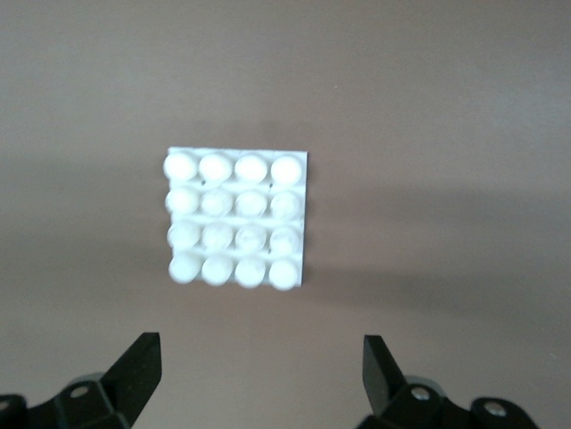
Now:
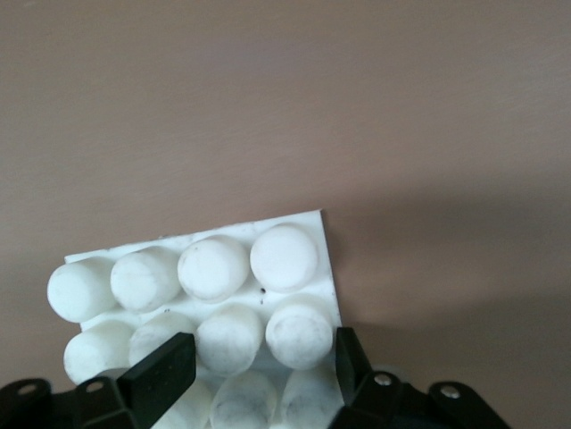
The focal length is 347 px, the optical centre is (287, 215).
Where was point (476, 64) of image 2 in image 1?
[166, 118]
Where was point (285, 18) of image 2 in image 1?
[88, 70]
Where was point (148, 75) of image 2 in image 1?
[18, 75]
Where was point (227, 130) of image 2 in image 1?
[55, 116]
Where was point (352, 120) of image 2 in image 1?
[112, 127]
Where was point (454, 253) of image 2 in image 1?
[145, 198]
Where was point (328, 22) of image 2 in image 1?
[107, 78]
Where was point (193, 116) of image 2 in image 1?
[39, 103]
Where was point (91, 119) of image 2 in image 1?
out of view
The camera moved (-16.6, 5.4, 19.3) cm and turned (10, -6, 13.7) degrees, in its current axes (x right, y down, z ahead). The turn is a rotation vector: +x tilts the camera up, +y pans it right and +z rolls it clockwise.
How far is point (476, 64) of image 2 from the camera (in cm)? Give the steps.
In image 1: (166, 118)
Lens distortion: small
Without the rotation = (166, 118) rotated by (-10, 6, -13.7) degrees = (196, 207)
Disparity in x = 196 − 476 = -280 px
Pixels from centre = 196 − 287 = -91 px
Depth = (focal length × move right − pixels from centre × move ahead) / disparity = (347 × (-16.6) − (-91) × 19.3) / (-280) = (-5760.2 − (-1756.3)) / (-280) = -4003.9 / (-280) = 14.3 cm
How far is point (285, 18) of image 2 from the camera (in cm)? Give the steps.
In image 1: (88, 70)
Lens distortion: small
Without the rotation = (88, 70) rotated by (-10, 6, -13.7) degrees = (122, 183)
Disparity in y = 183 − 18 = 165 px
Pixels from centre = 183 − 215 = -32 px
Depth = (focal length × move down − pixels from centre × move ahead) / disparity = (347 × 5.4 − (-32) × 19.3) / 165 = (1873.8 − (-617.6)) / 165 = 2491.4 / 165 = 15.1 cm
